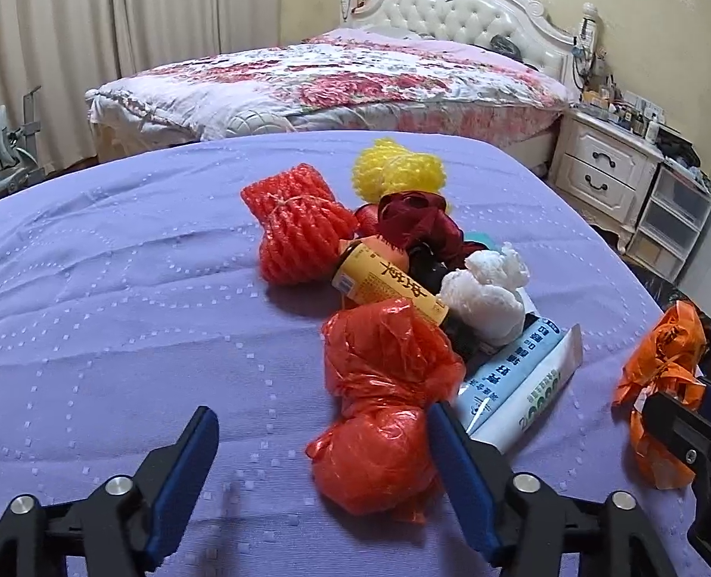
i need the depth for the point at 203,352
In centimetres, please. Digits only.
Answer:
15.7
How far does the point at 248,517 lie from the point of view of this shot? In centimetres, please. Digits only.
Answer:
10.5
Which has the larger distance to the camera, the point at 580,433 or the point at 394,161?
Answer:
point at 394,161
